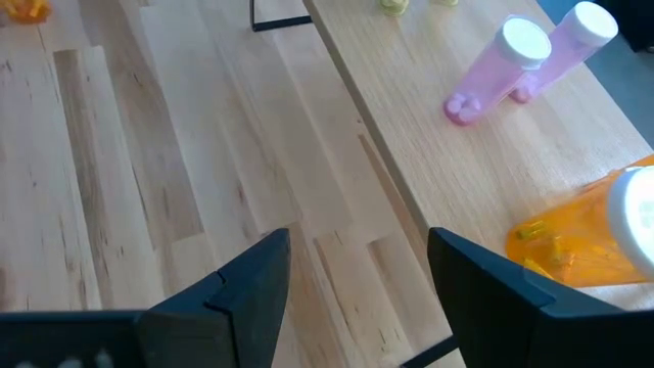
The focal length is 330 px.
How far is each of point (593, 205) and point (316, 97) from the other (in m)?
0.287

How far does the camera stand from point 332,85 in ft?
1.268

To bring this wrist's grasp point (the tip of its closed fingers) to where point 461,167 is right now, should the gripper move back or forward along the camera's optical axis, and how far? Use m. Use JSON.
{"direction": "forward", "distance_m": 0.089}

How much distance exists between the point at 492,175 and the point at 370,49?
112mm

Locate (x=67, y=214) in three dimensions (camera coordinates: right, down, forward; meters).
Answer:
(-0.224, 0.024, 0.276)

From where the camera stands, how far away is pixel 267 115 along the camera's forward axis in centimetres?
35.3

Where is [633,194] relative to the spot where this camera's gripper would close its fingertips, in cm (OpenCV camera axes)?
(11.2, -1.5, 2.5)

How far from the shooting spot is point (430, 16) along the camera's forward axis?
245mm

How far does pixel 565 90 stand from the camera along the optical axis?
0.244 meters

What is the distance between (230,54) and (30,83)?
0.189m

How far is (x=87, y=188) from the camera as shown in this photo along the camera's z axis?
0.941 feet

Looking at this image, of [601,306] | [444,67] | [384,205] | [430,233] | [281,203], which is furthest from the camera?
[384,205]

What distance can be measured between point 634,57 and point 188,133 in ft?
8.064

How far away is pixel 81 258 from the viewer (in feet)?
0.873

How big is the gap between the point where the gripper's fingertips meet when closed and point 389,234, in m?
0.228

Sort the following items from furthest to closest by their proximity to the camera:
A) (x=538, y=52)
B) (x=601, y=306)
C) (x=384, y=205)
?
(x=384, y=205) > (x=538, y=52) > (x=601, y=306)

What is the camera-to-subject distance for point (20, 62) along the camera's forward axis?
317mm

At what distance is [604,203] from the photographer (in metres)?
0.142

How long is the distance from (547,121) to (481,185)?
0.081 m

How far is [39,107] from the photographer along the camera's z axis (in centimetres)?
30.5

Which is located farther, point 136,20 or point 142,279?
point 136,20

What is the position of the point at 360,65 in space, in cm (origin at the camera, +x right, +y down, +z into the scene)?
(1.7, -7.7, 21.3)

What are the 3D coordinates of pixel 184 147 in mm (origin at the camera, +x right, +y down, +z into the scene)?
(-145, -37, 320)

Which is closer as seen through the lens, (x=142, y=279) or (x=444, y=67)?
(x=444, y=67)

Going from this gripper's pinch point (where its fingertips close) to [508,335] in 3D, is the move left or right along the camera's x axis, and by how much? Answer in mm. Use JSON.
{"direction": "right", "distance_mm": 24}

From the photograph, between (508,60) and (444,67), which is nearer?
(508,60)
